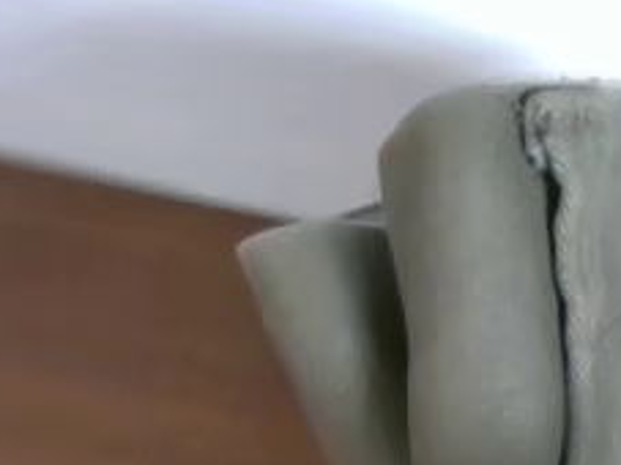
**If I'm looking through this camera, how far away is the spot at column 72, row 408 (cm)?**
Approximately 35.1 centimeters.

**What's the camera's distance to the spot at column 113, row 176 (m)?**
Approximately 0.404 meters.

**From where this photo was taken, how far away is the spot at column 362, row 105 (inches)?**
Approximately 12.4 inches.

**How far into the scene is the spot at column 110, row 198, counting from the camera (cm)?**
Approximately 40.2 centimeters.

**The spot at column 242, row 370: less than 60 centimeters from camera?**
Yes.

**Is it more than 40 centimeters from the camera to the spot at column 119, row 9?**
No.

